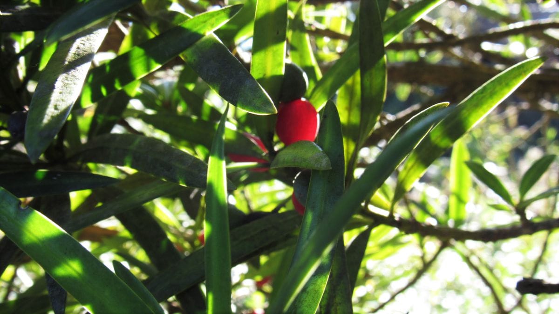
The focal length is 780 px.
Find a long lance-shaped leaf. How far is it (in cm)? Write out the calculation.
Pixel: (321, 205)
Opposite edges: (307, 311), (334, 105)
Size in the image = sqrt((334 - 307)**2 + (311 - 105)**2) = 208 px
Actual size ~ 5.1 cm
Depth = focal length * actual size / size in the image = 780 * 5.1 / 208 = 19.1 cm
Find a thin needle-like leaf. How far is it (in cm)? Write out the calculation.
Pixel: (217, 228)
Opposite edges: (217, 311), (227, 105)
Size in the image = sqrt((227 - 217)**2 + (311 - 105)**2) = 206 px
Actual size ~ 4.7 cm
Depth = focal length * actual size / size in the image = 780 * 4.7 / 206 = 17.8 cm
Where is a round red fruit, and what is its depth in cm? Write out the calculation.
Pixel: (296, 122)
Opposite edges: (282, 142), (310, 103)
Size in the image = sqrt((310 - 282)**2 + (142 - 103)**2) = 48 px
Actual size ~ 1.3 cm
Depth = focal length * actual size / size in the image = 780 * 1.3 / 48 = 21.1 cm
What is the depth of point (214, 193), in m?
0.177
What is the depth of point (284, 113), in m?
0.220
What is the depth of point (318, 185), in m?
0.195
